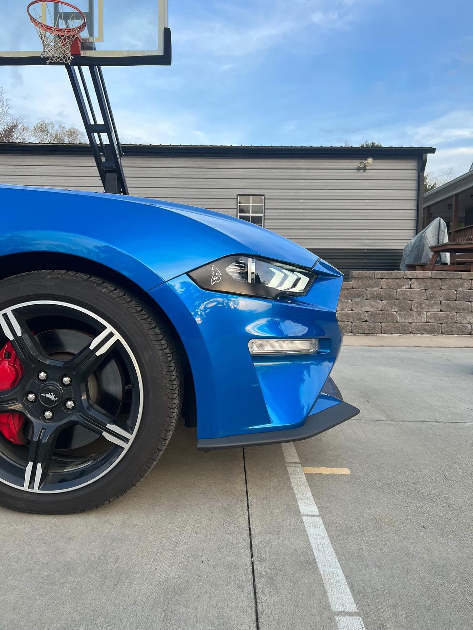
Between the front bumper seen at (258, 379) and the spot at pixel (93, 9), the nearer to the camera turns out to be the front bumper seen at (258, 379).
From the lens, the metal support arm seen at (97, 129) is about 444 centimeters away.
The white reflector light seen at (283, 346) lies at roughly 134 centimeters from the camera.
